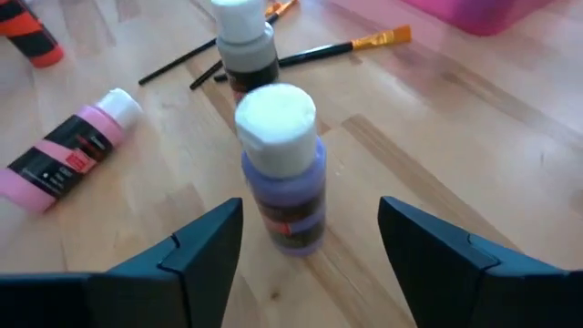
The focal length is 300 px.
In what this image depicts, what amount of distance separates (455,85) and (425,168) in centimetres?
8.8

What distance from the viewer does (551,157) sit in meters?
0.187

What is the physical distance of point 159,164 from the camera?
0.216 m

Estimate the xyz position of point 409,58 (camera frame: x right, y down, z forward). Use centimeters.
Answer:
(10.4, -8.9, 25.7)

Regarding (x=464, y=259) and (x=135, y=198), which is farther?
(x=135, y=198)

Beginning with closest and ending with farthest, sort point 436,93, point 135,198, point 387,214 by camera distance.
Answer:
point 387,214 → point 135,198 → point 436,93

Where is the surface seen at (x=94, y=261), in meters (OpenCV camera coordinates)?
(-0.118, 0.061, 0.177)

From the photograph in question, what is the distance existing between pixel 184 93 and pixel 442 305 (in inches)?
9.73

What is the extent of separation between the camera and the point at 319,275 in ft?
0.527

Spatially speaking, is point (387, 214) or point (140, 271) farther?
point (387, 214)

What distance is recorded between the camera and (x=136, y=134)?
0.776ft

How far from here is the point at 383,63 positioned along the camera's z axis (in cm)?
25.7

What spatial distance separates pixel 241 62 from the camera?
0.168m

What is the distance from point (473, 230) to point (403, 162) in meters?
0.056

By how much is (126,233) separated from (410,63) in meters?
0.254

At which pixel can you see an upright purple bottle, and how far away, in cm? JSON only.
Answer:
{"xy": [282, 169], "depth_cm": 10.1}

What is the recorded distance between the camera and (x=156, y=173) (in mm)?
212

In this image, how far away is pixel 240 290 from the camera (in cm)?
16.0
